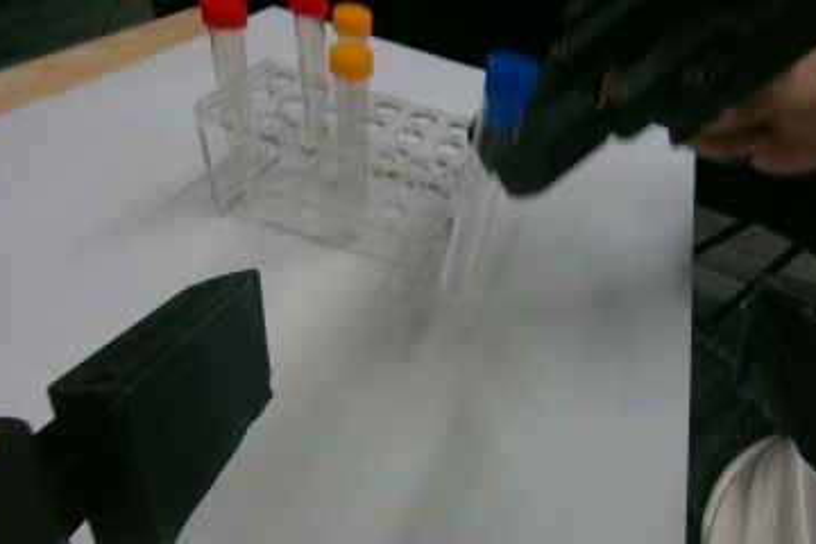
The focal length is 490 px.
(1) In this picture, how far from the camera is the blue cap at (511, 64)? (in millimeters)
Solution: 152mm
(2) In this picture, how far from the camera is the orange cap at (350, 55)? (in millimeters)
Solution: 228mm
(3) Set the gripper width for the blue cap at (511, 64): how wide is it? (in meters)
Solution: 0.015m
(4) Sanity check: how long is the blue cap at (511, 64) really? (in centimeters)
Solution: 2.3cm
